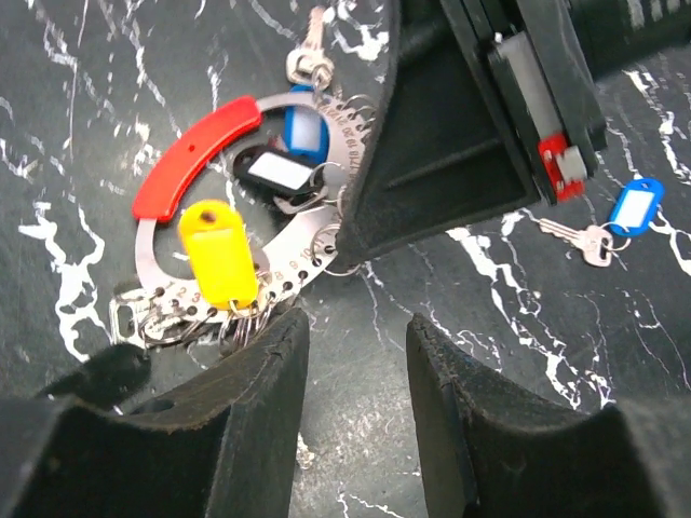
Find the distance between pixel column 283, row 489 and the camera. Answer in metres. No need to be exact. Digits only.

0.10

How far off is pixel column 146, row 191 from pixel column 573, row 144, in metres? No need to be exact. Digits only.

0.17

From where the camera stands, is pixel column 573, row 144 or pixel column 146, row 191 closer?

pixel column 573, row 144

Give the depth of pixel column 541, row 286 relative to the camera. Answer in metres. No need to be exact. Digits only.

0.26

